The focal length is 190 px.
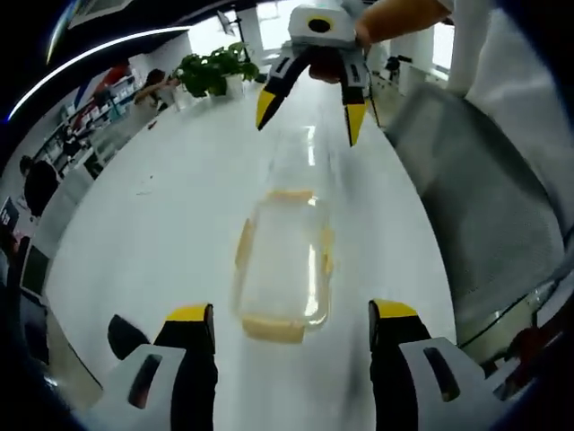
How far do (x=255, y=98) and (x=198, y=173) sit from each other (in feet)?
1.613

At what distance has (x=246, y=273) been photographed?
0.220 m

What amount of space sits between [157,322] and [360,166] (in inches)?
16.24

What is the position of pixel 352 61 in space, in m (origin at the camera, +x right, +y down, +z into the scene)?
(0.073, -0.187, 0.165)

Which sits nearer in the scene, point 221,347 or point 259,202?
point 221,347

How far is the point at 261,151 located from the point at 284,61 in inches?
8.62

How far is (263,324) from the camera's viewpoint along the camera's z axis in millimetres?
180

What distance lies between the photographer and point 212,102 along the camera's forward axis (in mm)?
743

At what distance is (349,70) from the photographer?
169mm

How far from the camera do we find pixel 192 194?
1.068 feet

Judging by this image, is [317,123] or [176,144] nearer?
[317,123]

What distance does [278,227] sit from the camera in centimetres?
25.7

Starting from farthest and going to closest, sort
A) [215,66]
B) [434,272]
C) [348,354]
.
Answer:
[215,66] > [434,272] > [348,354]

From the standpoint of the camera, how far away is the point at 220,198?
0.307 metres

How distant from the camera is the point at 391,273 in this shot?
20.0cm

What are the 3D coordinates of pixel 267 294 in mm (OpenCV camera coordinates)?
(-27, 89, 202)

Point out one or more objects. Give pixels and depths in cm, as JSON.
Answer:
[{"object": "white table", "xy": [171, 206], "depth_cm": 31.3}]

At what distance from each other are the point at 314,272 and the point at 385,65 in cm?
454.7
